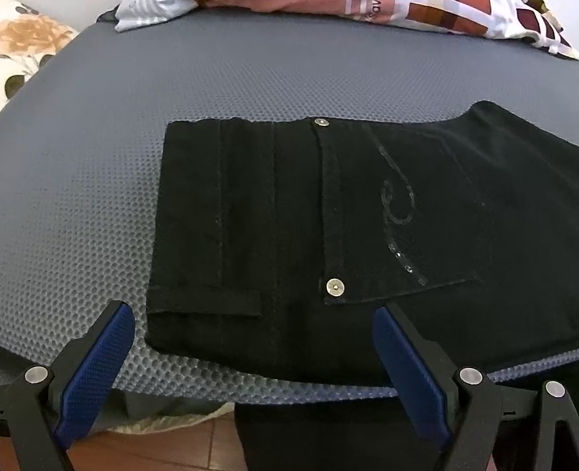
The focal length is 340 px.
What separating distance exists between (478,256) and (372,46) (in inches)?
13.09

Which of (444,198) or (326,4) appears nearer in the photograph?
(444,198)

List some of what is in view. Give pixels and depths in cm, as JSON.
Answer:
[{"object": "wooden floor", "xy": [164, 459], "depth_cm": 55.1}, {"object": "black pants", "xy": [360, 225], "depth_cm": 19.2}]

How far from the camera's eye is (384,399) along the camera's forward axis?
17.0cm

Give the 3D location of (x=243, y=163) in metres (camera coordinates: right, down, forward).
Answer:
(-0.026, -0.042, 0.190)

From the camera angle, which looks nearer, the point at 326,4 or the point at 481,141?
the point at 481,141

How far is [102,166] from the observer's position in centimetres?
26.0

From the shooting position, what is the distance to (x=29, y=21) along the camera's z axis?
41.1 centimetres

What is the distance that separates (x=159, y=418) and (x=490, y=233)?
0.61 m

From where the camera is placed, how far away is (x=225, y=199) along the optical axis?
178mm

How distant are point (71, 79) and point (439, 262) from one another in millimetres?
483

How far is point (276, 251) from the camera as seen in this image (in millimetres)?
172

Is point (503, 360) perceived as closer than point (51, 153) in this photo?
Yes

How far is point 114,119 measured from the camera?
298mm

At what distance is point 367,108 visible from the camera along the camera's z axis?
1.015ft

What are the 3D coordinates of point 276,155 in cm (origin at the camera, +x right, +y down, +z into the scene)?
(-0.7, -4.7, 19.5)

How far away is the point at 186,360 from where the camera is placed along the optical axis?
0.571ft

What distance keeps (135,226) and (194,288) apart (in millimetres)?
105
